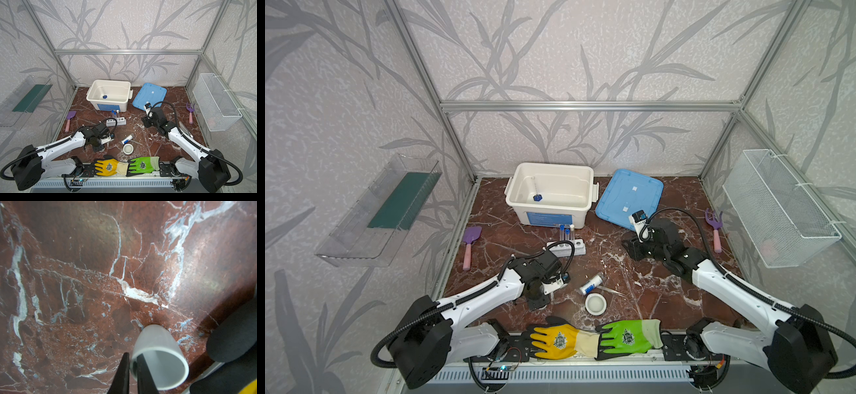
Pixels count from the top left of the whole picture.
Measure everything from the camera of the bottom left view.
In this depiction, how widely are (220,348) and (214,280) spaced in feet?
0.173

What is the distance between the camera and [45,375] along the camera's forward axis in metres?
0.176

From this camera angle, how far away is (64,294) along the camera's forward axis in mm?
115

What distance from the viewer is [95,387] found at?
0.171 meters

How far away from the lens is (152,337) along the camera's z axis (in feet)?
0.293

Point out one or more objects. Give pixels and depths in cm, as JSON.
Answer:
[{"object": "pinched dish", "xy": [160, 348], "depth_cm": 7.7}]

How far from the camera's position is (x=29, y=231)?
9.7 cm

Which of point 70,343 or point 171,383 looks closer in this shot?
point 171,383

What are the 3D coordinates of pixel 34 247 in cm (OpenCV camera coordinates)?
(-8.5, -4.2, 10.1)

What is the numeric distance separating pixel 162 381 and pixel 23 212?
17.5cm

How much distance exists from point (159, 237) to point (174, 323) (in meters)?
0.077

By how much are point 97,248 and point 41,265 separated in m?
0.060

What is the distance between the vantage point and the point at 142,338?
0.314 ft

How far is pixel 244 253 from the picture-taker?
0.078 metres

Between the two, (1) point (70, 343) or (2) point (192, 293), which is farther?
(1) point (70, 343)

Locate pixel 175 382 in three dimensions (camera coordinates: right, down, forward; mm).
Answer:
(38, 64, 86)

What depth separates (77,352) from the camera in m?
0.146

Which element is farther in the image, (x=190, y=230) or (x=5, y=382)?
(x=5, y=382)
